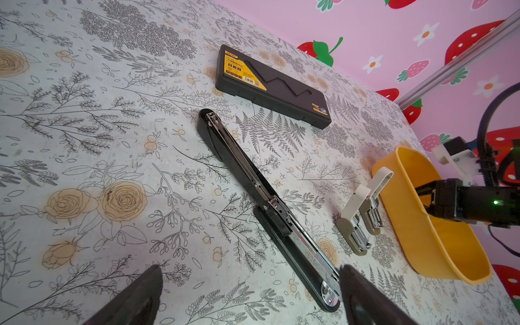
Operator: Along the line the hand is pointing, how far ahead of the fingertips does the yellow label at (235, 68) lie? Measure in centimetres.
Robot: The yellow label at (235, 68): 29.2 cm.
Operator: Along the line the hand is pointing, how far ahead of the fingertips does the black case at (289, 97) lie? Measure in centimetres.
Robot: The black case at (289, 97): 31.3 cm.
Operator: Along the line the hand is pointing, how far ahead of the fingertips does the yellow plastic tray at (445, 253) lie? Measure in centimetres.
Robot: The yellow plastic tray at (445, 253): 13.6 cm.
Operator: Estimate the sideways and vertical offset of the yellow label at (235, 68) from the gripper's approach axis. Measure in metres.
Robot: Move 0.025 m left and 0.094 m up.
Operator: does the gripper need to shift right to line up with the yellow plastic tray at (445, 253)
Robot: yep
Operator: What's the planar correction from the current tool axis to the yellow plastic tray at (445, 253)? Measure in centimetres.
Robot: You'd move 30.6 cm right and 15.0 cm down.
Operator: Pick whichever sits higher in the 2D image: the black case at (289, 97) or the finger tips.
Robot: In the 2D image, the black case at (289, 97) appears higher than the finger tips.
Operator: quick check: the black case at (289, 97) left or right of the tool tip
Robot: Pretty sure it's right.
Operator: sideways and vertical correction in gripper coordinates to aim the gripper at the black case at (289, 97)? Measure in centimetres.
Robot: Move 7.7 cm right and 4.7 cm up.
